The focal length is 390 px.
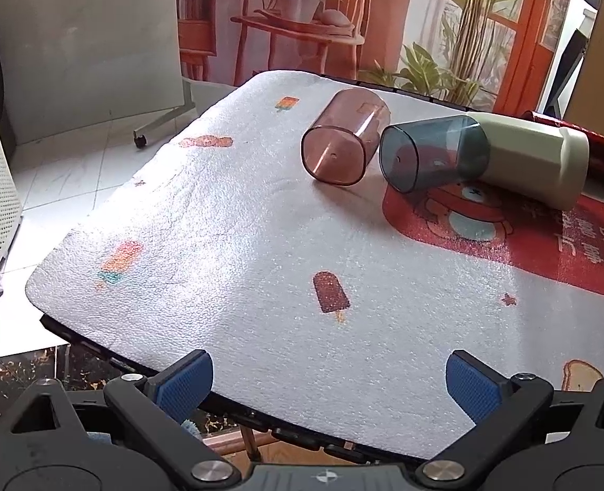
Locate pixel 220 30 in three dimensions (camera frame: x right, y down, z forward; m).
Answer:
(-0.279, -0.715, 1.156)

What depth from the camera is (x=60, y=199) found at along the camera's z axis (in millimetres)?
1143

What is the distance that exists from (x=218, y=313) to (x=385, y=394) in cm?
11.8

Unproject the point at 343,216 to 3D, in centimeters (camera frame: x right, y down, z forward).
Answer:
(3.5, -2.5, 33.4)

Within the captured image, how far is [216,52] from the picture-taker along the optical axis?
4.005 ft

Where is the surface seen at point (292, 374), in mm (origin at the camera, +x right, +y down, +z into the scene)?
(-6, 76, 226)

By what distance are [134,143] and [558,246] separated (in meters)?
1.422

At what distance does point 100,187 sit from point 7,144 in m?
0.715

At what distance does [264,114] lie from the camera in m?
0.471

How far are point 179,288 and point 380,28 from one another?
92.3 cm

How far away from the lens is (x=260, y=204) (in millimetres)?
341

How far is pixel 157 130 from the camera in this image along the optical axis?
142.6cm

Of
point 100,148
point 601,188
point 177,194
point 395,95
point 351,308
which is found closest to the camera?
point 351,308

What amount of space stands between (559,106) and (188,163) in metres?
0.984

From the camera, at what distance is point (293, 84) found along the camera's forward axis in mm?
546

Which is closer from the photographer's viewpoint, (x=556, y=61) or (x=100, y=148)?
(x=556, y=61)

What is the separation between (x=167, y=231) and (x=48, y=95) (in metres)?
1.586

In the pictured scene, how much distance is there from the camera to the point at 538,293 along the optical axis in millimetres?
278

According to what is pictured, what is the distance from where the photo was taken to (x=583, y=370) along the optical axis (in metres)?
0.224

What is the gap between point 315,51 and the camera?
3.441 feet

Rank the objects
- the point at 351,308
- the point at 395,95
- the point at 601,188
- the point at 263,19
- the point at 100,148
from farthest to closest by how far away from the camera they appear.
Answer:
the point at 100,148
the point at 263,19
the point at 395,95
the point at 601,188
the point at 351,308

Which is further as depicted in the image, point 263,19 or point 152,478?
point 263,19

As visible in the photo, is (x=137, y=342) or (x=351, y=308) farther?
(x=351, y=308)
